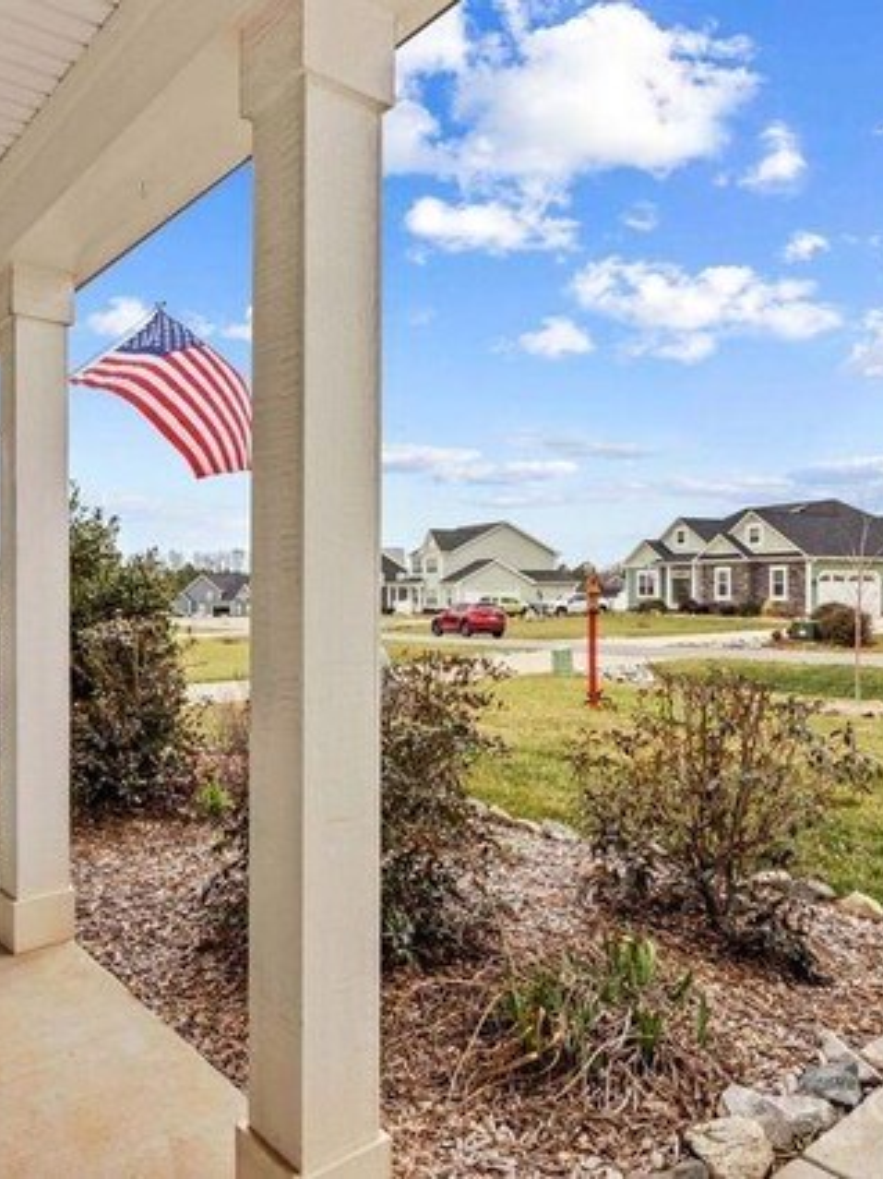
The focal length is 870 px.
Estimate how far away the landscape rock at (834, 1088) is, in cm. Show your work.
Opposite edges: (798, 1085), (862, 1086)
True span ~ 17.4 cm
Span in the image = sqrt((862 - 798)**2 + (1086 - 1085)**2) = 64 px
Depth = focal length * true span / span in the image = 870 * 17.4 / 64 = 236.5 cm
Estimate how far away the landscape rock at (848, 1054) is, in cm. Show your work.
Opposite edges: (818, 1047), (880, 1075)
True span ~ 19.5 cm
Span in the image = sqrt((880 - 818)**2 + (1075 - 1047)**2) = 68 px
Depth = focal length * true span / span in the image = 870 * 19.5 / 68 = 249.5 cm
